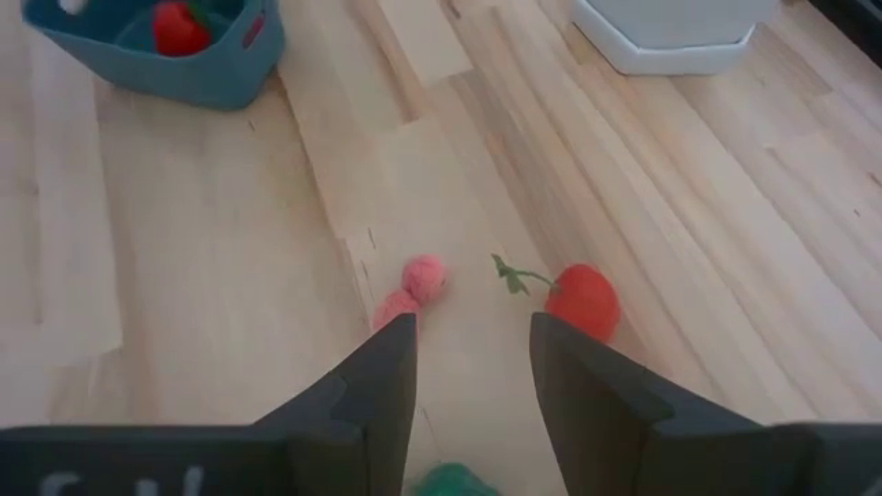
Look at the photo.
Along the gripper's pointing direction, the green stem at (x=516, y=280) lies ahead of the fingertips by 14 centimetres.
Compared with the jaws, the green stem at (x=516, y=280) is off to the right.
